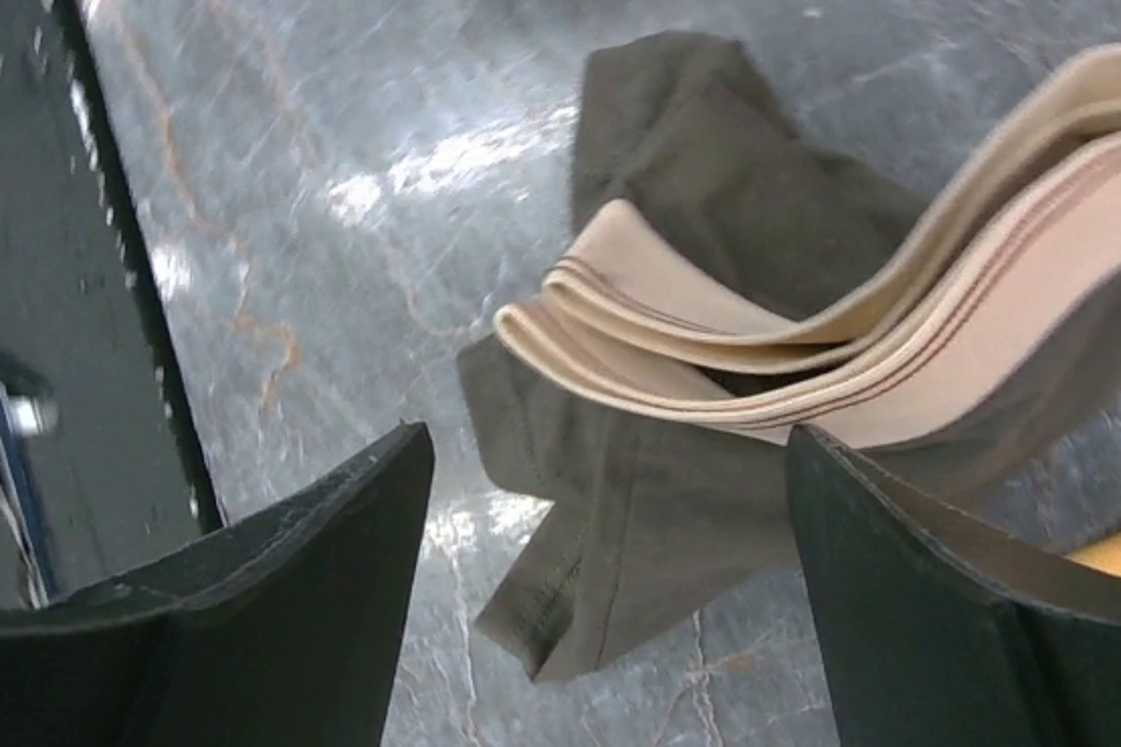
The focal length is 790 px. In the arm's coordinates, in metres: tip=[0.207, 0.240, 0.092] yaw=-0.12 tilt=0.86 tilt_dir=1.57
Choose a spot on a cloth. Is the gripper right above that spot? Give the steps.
Cloth: pixel (669, 513)
Spot straight below the gripper: (639, 415)
Error right in the image ≈ 0.007 m
Error up in the image ≈ -0.026 m
Image right, in the arm's axes = (cos(yaw), sin(yaw)) = (cos(-0.12), sin(-0.12)) = (0.993, -0.120)
Image up, in the arm's axes = (-sin(yaw), cos(yaw)) = (0.120, 0.993)
Move = error right · image right + error up · image up = 0.007 · (0.993, -0.120) + (-0.026) · (0.120, 0.993) = (0.004, -0.027) m
Target = tip + move = (0.207, 0.240) + (0.004, -0.027) = (0.211, 0.213) m
Distance to move = √(0.004² + (-0.027)²) = 0.027 m
Lined up (within 0.02 m)? 0.027 ≥ 0.02, so no
